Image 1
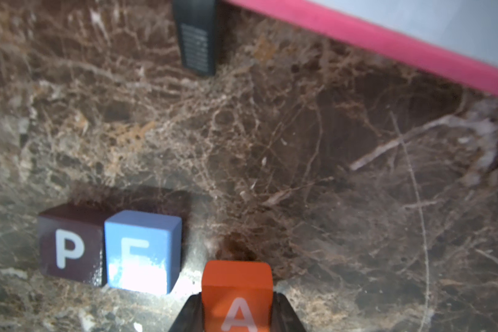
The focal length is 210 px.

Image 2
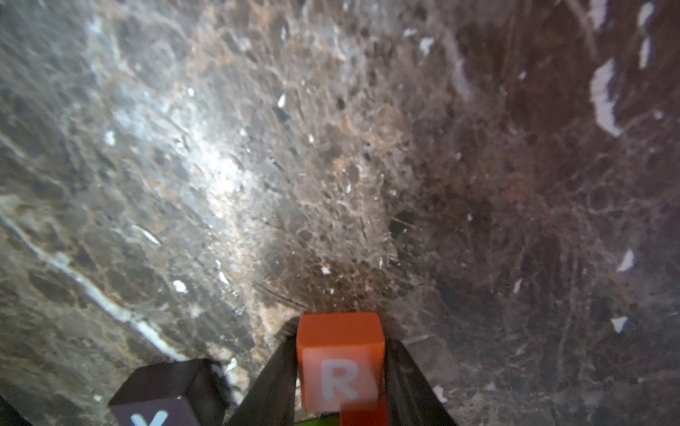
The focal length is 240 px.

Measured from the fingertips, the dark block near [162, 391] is 6.5cm away.
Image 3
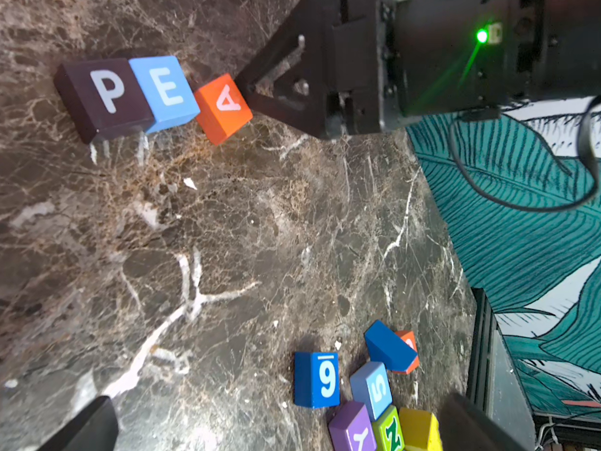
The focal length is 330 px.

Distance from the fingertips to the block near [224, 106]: 15.4cm.
